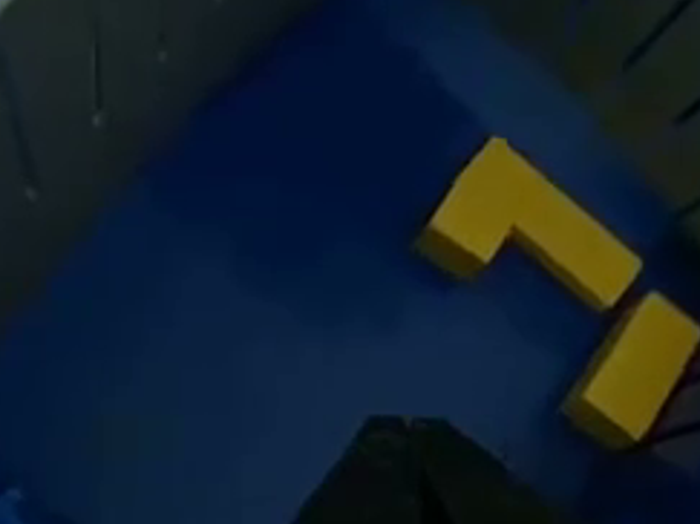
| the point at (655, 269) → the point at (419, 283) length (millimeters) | 94 |
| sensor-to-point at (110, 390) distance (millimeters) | 300 |
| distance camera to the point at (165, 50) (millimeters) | 256 |
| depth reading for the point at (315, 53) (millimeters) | 350 |
